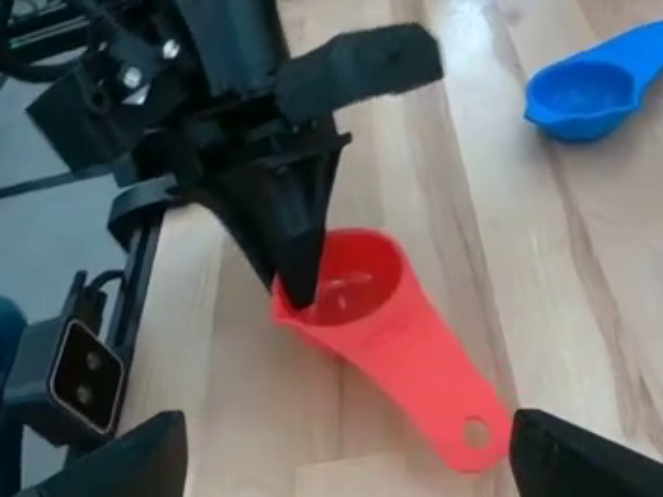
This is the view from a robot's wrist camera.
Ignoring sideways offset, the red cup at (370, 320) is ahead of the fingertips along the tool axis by 13.1cm.
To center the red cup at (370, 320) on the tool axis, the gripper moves 2.2cm right and 2.4cm down.
